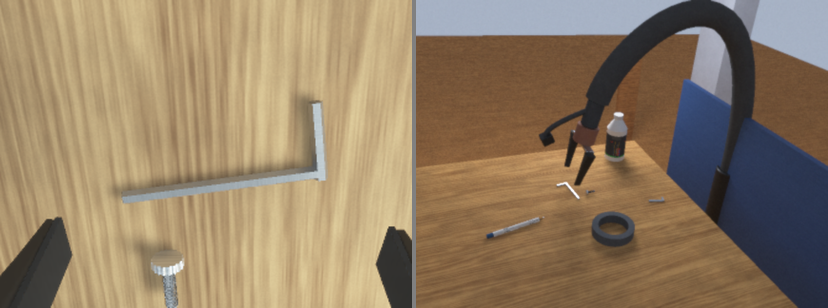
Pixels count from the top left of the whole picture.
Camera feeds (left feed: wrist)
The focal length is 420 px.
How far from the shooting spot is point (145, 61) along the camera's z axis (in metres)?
0.163

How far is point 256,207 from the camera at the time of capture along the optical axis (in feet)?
0.593

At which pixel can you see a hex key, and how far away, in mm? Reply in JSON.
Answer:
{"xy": [250, 180], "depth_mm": 171}

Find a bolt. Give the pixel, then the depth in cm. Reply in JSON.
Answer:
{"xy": [169, 268], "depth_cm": 17.7}

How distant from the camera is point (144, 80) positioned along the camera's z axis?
0.166 meters

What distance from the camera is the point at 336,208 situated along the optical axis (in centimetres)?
17.9

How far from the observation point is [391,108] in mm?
163

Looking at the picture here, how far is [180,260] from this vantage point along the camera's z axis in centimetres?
18.1

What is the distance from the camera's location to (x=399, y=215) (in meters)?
0.178
